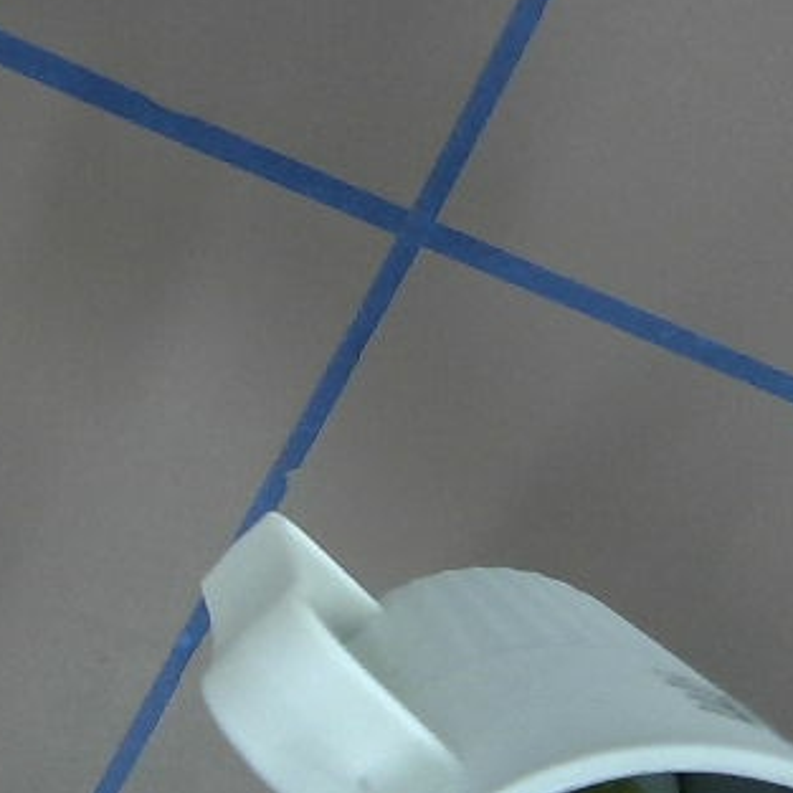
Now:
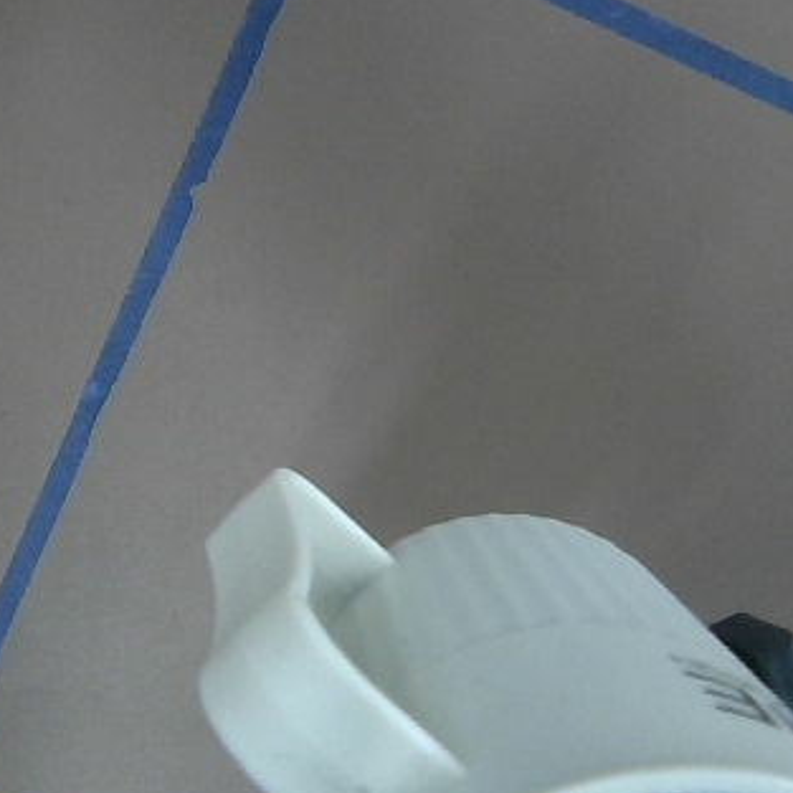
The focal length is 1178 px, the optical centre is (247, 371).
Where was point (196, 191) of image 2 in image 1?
[291, 475]
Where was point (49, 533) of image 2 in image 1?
[134, 763]
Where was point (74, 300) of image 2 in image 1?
[176, 565]
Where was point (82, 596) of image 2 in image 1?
out of view
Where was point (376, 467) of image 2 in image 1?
hidden
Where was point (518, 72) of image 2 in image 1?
[579, 381]
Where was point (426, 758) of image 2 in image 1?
moved
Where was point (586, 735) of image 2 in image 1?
moved
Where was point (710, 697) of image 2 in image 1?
moved
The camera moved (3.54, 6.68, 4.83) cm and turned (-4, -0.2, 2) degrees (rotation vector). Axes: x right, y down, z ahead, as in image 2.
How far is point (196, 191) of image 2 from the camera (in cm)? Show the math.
In image 1: (291, 475)
Lens distortion: small
Corrected for the turn = (291, 475) rotated by (4, 0.2, -2) degrees = (297, 391)
Parallax in y = 391 - 191 = 200 px
Pixels from centre = 391 - 371 = 20 px
Depth = (focal length · move down - pixels from centre · move ahead) / parallax = (1178 · 6.68 - 20 · 4.83) / 200 = (7869.04 - 96.6) / 200 = 7772.44 / 200 = 38.9 cm
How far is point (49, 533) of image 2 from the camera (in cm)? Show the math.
In image 1: (134, 763)
Lens distortion: small
Corrected for the turn = (134, 763) rotated by (4, 0.2, -2) degrees = (152, 677)
Parallax in y = 677 - 533 = 144 px
Pixels from centre = 677 - 371 = 306 px
Depth = (focal length · move down - pixels from centre · move ahead) / parallax = (1178 · 6.68 - 306 · 4.83) / 144 = (7869.04 - 1477.98) / 144 = 6391.06 / 144 = 44.4 cm
